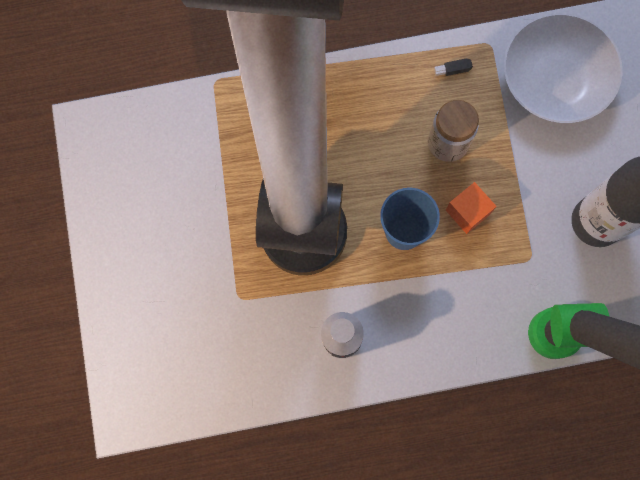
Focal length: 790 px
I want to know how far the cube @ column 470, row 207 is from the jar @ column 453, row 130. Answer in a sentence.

They're about 0.111m apart.

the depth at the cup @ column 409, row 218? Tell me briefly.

1.126m from the camera.

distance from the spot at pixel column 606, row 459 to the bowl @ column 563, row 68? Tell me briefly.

Just about 0.884m.

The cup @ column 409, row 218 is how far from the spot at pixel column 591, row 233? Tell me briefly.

0.249m or so.

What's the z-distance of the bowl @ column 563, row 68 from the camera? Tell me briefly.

Roughly 1.168m from the viewpoint.

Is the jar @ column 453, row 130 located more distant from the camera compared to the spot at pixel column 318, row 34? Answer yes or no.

Yes

